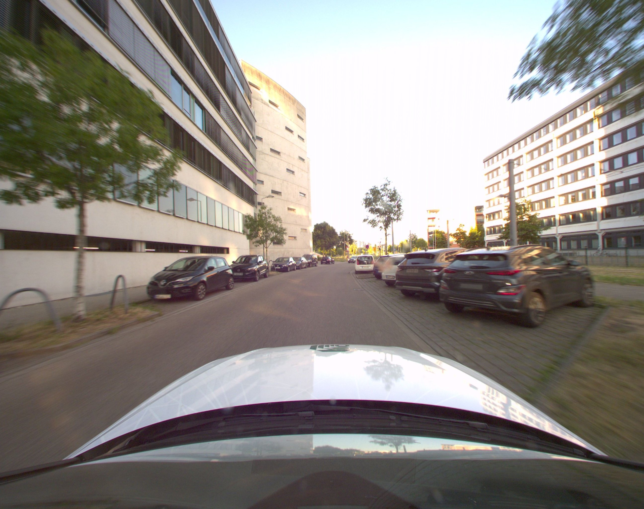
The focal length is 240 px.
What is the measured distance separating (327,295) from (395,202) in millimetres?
10075

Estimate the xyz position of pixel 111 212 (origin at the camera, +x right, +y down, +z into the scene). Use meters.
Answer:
(-9.49, -1.79, 10.66)

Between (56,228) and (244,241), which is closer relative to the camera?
(56,228)

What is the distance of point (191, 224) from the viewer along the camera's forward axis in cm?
1694

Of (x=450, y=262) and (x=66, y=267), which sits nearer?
(x=450, y=262)

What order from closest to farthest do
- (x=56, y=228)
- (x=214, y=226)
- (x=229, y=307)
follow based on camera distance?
(x=229, y=307) → (x=56, y=228) → (x=214, y=226)

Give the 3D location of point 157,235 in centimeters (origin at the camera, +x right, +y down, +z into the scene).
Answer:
(-948, -97, 1348)

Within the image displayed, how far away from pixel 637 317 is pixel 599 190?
44.8m

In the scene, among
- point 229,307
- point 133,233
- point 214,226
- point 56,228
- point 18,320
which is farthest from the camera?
point 214,226

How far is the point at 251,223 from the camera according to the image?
64.5ft

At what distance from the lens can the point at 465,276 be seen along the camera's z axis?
5.15 meters

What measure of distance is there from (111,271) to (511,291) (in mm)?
14234

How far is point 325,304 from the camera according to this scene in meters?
7.69

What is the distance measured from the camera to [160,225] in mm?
13759

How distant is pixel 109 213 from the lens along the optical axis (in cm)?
1052

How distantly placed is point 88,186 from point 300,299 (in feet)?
20.4

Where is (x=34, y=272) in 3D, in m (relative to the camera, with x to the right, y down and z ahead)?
(-9.43, 0.63, 7.78)

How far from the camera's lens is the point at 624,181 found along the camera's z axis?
1226 inches

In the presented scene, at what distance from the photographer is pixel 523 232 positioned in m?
26.9

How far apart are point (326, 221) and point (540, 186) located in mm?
46745

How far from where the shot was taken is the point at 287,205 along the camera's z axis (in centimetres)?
3887

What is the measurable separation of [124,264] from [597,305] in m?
16.9

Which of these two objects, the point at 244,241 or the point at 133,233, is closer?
the point at 133,233
